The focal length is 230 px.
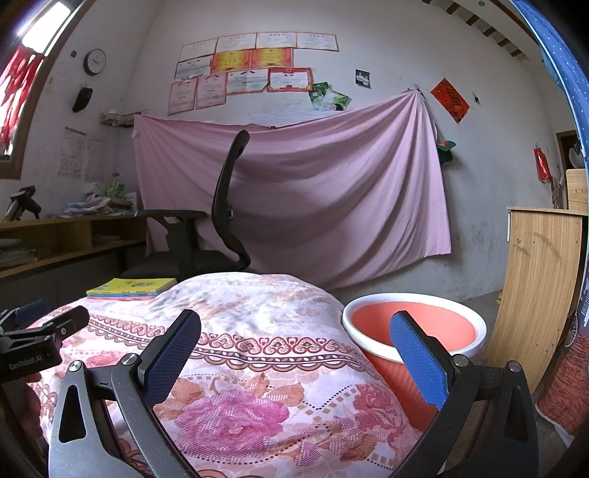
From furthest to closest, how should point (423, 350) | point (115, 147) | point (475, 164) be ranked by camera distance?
point (475, 164) → point (115, 147) → point (423, 350)

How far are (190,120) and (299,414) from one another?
1.399 m

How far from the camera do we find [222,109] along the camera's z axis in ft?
3.760

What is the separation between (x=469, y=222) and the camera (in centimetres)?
127.4

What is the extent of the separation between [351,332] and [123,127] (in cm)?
175.6

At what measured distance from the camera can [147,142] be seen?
1039 mm

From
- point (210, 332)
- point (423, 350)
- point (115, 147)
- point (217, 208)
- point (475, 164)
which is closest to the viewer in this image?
point (423, 350)

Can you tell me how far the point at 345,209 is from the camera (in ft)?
3.932

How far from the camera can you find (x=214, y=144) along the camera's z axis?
1.095 metres

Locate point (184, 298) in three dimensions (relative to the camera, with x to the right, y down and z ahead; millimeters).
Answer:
(-206, 102, 392)

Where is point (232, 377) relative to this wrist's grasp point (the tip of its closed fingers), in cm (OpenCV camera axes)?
(-5.5, 8.5, 4.9)

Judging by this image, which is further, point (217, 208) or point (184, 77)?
point (184, 77)

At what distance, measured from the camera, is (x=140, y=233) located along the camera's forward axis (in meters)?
1.047

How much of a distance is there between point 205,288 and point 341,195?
0.931 m

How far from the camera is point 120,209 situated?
0.952m

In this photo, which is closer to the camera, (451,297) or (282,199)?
(282,199)

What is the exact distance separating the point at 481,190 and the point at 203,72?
2191mm

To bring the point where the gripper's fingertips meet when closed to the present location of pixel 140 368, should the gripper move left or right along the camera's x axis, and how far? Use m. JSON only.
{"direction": "left", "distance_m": 0.055}

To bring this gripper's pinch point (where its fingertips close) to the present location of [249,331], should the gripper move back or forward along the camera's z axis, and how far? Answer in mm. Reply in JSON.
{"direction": "forward", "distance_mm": 132}

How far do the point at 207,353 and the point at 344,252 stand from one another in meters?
1.072

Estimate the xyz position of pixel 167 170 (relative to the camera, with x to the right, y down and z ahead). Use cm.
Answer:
(-69.5, -42.1, 108.5)

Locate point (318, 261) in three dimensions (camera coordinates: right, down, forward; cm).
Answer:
(14.7, 8.7, 121.6)

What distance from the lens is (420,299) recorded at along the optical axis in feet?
1.482

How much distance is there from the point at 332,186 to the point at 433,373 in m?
1.184

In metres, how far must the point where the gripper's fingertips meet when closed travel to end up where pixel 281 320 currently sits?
0.184

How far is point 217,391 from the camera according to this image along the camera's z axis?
0.156m

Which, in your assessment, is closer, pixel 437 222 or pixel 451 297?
pixel 437 222
